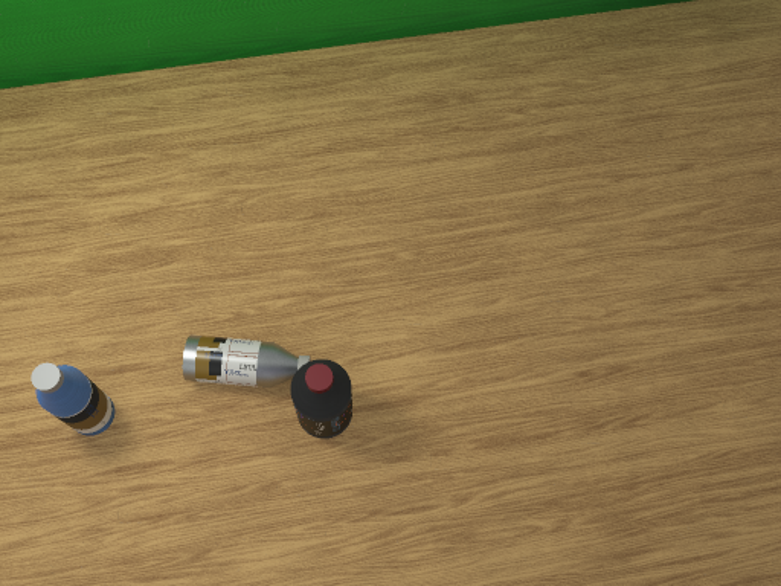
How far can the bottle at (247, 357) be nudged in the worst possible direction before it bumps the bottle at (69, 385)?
around 9.4 cm
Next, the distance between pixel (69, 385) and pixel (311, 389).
around 26.4 cm
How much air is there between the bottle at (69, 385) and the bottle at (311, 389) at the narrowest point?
around 22.6 cm
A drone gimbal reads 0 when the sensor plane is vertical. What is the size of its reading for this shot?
around 69 deg
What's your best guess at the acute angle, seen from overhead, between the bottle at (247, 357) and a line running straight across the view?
around 5 deg
